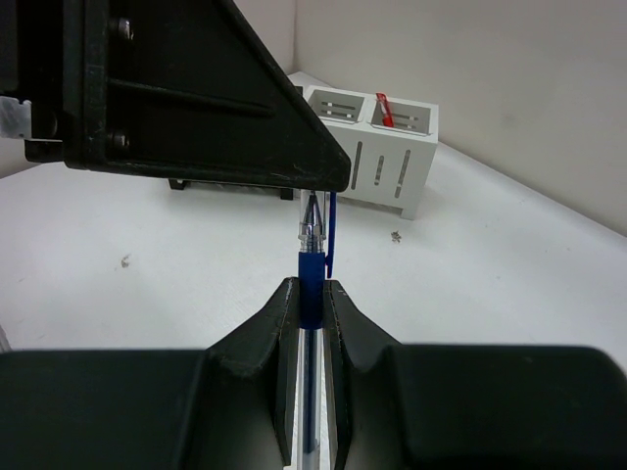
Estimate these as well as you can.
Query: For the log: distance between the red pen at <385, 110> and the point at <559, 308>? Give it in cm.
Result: 33.5cm
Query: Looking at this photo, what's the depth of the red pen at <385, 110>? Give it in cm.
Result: 53.1cm
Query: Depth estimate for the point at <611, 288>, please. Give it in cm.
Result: 48.4cm
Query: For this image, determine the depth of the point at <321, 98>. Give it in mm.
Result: 557mm
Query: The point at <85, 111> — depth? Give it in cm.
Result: 9.6cm
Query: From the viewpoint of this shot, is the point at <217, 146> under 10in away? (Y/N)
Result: Y
